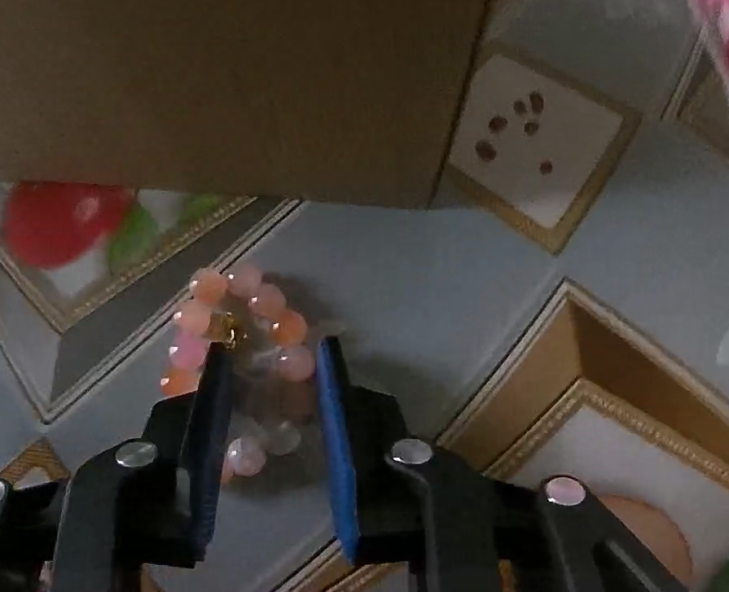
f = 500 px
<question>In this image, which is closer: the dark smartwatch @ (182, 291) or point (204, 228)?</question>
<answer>Dark smartwatch not found</answer>
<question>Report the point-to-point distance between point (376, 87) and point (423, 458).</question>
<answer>~7.3 cm</answer>
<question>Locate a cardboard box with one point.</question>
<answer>(146, 10)</answer>
